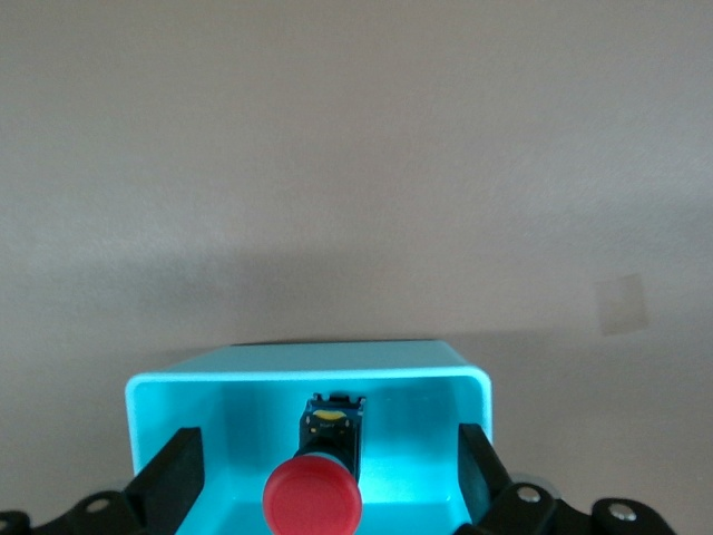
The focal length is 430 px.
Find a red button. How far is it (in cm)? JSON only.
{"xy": [313, 496], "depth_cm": 16.0}
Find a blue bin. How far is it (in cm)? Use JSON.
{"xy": [241, 392], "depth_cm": 24.1}
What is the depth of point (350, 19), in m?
0.221
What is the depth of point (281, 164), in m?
0.230
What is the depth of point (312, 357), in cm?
19.9
